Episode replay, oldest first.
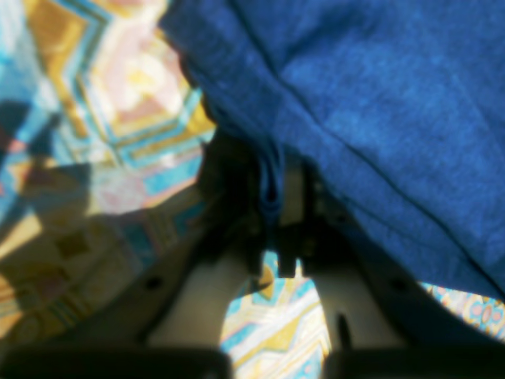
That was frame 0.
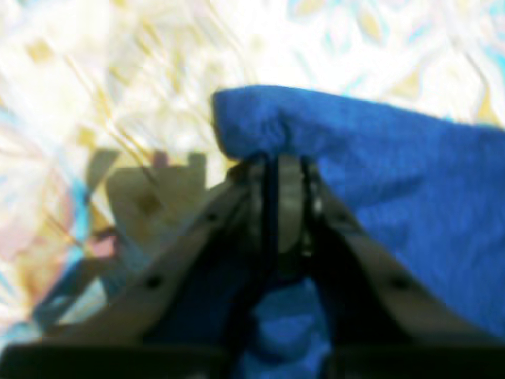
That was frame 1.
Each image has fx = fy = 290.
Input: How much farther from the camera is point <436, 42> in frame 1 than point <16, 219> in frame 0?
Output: 0.032 meters.
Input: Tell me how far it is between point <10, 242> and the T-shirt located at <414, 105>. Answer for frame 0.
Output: 0.172 meters.
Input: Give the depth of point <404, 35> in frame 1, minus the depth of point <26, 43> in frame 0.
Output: 0.036 meters.
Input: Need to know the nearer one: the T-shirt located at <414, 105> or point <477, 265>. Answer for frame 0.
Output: The T-shirt located at <414, 105>.
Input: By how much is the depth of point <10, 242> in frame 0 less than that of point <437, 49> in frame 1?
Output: 0.032 meters.
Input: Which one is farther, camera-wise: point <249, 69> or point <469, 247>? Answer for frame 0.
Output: Point <469, 247>.
